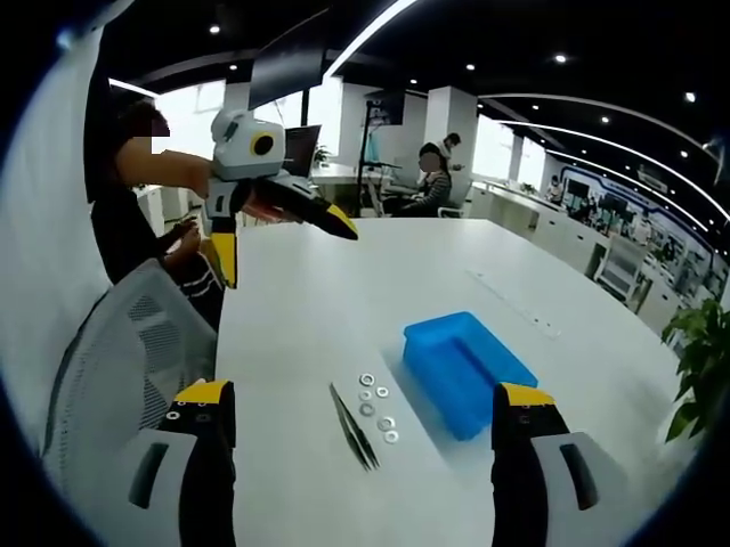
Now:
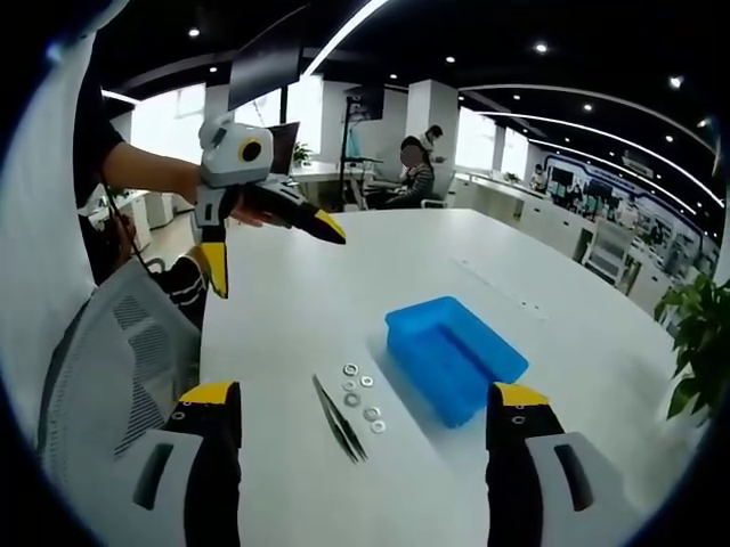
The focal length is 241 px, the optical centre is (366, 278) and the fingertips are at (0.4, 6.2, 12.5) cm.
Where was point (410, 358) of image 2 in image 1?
[425, 371]
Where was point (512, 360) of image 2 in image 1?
[522, 377]
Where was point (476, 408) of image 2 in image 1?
[485, 423]
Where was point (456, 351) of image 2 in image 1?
[470, 366]
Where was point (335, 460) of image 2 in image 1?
[348, 468]
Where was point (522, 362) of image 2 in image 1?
[532, 380]
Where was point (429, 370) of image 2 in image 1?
[444, 385]
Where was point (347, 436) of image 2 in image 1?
[361, 445]
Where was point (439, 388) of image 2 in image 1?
[452, 401]
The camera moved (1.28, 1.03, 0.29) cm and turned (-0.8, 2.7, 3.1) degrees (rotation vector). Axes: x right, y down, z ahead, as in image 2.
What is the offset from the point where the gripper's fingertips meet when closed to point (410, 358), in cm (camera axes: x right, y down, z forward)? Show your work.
Match in image 1: (425, 371)
Lens distortion: small
Without the rotation = (425, 371) rotated by (0.8, -2.7, -3.1) degrees = (418, 363)
Shift in x = 418 - 410 = 8 px, too small to triangulate
Depth ~ 27.6 cm
Right of the camera ~ 5.3 cm
Down from the camera ~ 9.7 cm
From the fingertips = (right, down, depth) - fingertips = (5.3, 9.7, 27.6) - (0.4, 6.2, 12.5) = (4.9, 3.5, 15.1) cm
Between the fingers? no
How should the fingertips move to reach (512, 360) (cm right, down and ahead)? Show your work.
Match in image 1: (522, 377)
Lens distortion: too large to triangulate
Depth ~ 25.2 cm
Right of the camera ~ 18.5 cm
Down from the camera ~ 10.5 cm
From the fingertips = (right, down, depth) - fingertips = (18.5, 10.5, 25.2) - (0.4, 6.2, 12.5) = (18.1, 4.3, 12.7) cm
Between the fingers? no
